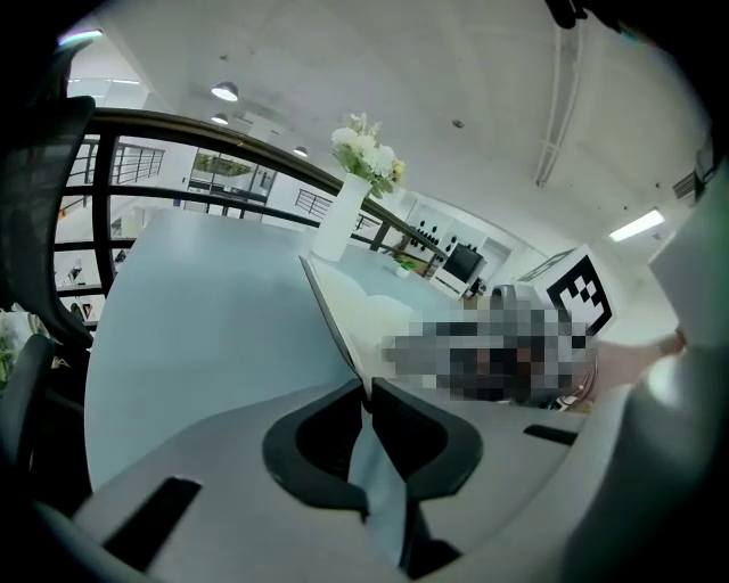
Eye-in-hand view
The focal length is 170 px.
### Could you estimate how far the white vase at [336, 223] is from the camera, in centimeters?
43.7 centimeters

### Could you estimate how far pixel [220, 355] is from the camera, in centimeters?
12.3 centimeters

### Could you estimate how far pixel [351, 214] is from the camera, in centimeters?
44.1 centimeters

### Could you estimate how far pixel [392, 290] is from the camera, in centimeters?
50.5 centimeters

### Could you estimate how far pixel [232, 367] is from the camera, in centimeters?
12.2 centimeters

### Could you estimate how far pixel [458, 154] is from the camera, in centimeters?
301.0 centimeters

